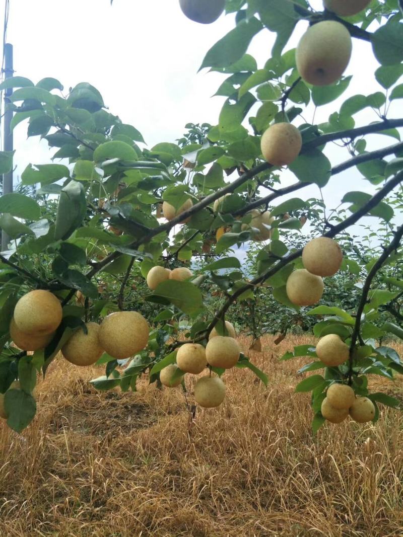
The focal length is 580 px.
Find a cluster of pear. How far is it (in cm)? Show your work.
Pixel: (79, 344)
Endpoints: (12, 319), (147, 342)
Size in pixels = √((147 − 12)² + (342 − 319)²) = 137 px
True size ≈ 21.8 cm
Depth = focal length × true size / size in pixels = 580 × 21.8 / 137 = 92.3 cm
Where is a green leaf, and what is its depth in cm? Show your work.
Pixel: (232, 45)
Endpoints: (199, 70), (259, 21)
Size in pixels = √((259 − 199)² + (70 − 21)²) = 77 px
True size ≈ 10.1 cm
Depth = focal length × true size / size in pixels = 580 × 10.1 / 77 = 76.1 cm
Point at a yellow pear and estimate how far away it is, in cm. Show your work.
Pixel: (323, 53)
Endpoints: (311, 83), (337, 22)
Size in pixels = √((337 − 311)² + (83 − 22)²) = 66 px
True size ≈ 8.2 cm
Depth = focal length × true size / size in pixels = 580 × 8.2 / 66 = 72.1 cm
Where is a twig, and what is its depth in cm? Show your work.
Pixel: (124, 285)
Endpoints: (119, 308), (132, 257)
Size in pixels = √((132 − 119)² + (308 − 257)²) = 53 px
True size ≈ 8.7 cm
Depth = focal length × true size / size in pixels = 580 × 8.7 / 53 = 95.2 cm
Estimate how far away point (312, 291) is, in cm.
108.9
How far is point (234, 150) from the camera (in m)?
1.023
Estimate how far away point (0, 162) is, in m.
0.991
